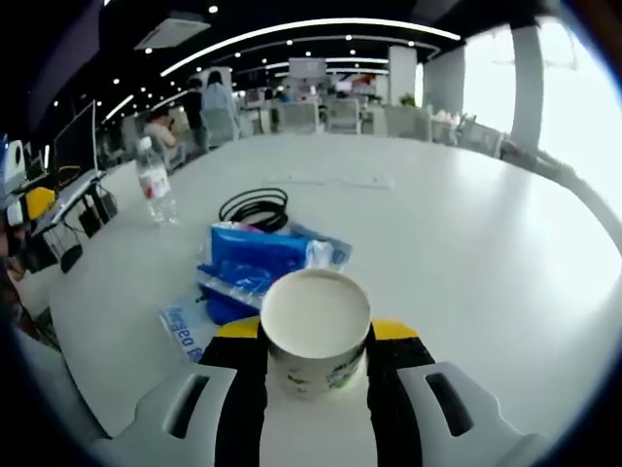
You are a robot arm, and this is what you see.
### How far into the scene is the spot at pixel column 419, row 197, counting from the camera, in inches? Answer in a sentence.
The z-distance from the camera to the spot at pixel column 419, row 197 is 14.7 inches.

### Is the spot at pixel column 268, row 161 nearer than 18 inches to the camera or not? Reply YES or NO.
NO.

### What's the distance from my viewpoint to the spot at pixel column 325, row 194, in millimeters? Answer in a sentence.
From where the picture was taken, the spot at pixel column 325, row 194 is about 392 millimeters away.

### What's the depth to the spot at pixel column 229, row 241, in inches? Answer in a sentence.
Looking through the camera, the spot at pixel column 229, row 241 is about 8.1 inches away.

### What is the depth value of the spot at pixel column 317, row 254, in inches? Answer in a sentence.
The spot at pixel column 317, row 254 is at a depth of 7.0 inches.

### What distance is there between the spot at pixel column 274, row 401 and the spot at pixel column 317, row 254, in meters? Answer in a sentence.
From the spot at pixel column 274, row 401 to the spot at pixel column 317, row 254 it is 0.134 meters.

